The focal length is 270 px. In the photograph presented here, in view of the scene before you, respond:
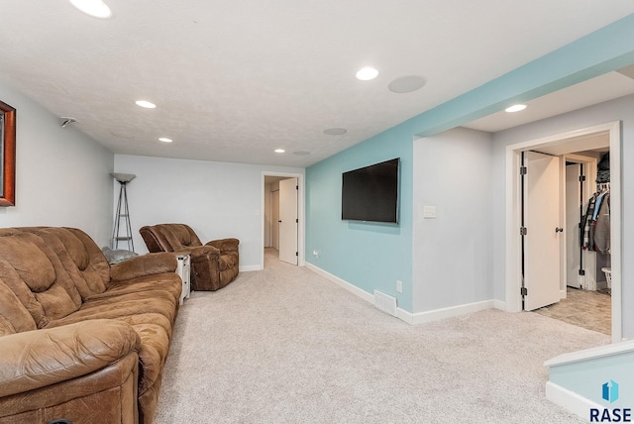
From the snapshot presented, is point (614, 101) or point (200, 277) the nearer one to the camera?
point (614, 101)

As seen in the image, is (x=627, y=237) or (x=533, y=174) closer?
(x=627, y=237)

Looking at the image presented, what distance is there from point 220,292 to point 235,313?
895 mm

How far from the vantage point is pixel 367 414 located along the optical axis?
1493mm

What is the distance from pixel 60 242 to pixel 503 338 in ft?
12.1

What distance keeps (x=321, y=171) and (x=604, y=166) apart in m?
4.07

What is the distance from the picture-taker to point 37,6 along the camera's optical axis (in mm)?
1248

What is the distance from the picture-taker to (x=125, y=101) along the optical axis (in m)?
2.30

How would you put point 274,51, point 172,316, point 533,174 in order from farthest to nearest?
1. point 533,174
2. point 172,316
3. point 274,51

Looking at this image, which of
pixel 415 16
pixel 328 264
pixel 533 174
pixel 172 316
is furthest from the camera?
pixel 328 264

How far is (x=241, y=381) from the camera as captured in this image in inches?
70.1

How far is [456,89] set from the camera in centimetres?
207

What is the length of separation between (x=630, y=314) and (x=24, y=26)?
426 cm

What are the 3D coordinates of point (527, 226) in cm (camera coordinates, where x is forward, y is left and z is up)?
(308, -238, -16)

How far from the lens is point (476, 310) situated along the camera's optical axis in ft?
10.1

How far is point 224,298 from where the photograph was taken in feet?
11.5

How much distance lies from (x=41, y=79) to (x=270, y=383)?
265cm

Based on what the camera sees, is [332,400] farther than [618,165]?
No

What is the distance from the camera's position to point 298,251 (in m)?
5.63

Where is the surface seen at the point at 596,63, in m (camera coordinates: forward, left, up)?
(1.41, -1.45, 0.77)

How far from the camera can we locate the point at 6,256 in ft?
4.92

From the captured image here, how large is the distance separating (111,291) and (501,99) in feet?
10.7

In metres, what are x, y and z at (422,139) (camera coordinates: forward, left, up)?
(2.79, -1.08, 0.75)
